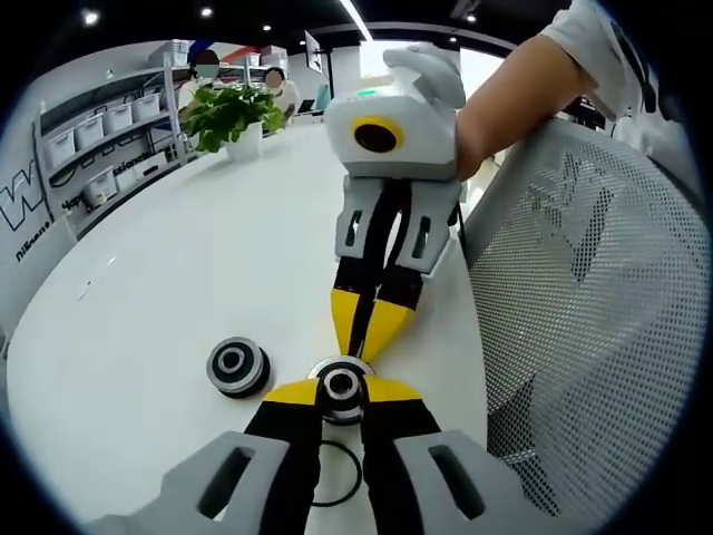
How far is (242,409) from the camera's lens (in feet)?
0.401

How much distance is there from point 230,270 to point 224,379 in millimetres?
140

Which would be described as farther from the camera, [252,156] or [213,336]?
[252,156]

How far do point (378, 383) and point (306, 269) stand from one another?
149 mm

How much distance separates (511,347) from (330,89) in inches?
86.51

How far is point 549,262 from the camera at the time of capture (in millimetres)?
152

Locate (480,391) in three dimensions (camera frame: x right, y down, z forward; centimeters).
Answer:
(8.6, 8.1, 12.5)

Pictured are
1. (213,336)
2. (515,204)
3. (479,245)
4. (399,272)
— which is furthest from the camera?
(479,245)

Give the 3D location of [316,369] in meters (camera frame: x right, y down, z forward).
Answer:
(-0.020, 0.058, 0.130)

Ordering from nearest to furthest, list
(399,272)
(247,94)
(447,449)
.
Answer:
(447,449) < (399,272) < (247,94)

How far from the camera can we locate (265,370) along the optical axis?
135 mm

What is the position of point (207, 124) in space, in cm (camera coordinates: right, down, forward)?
(-46.4, -47.4, 54.6)

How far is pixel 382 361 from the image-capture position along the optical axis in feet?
0.497

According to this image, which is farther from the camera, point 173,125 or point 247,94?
point 173,125

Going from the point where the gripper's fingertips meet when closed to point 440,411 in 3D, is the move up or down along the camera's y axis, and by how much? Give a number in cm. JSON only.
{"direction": "down", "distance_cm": 2.9}

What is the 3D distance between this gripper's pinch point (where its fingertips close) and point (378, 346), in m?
0.034

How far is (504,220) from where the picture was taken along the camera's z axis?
0.223 m

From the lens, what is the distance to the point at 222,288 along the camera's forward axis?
0.690ft

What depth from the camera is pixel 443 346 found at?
0.513ft

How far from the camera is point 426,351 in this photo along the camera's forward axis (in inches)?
6.09

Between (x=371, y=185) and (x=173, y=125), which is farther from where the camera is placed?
(x=173, y=125)

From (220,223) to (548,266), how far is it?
419 mm

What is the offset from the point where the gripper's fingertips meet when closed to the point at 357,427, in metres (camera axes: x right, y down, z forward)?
(0.000, 0.033, 0.001)

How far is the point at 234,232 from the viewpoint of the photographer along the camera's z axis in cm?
29.5

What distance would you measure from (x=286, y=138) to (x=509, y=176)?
1063 mm

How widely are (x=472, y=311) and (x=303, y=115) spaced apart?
7.219ft

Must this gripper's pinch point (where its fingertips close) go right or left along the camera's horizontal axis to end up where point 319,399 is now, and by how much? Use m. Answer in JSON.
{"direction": "left", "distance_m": 0.018}
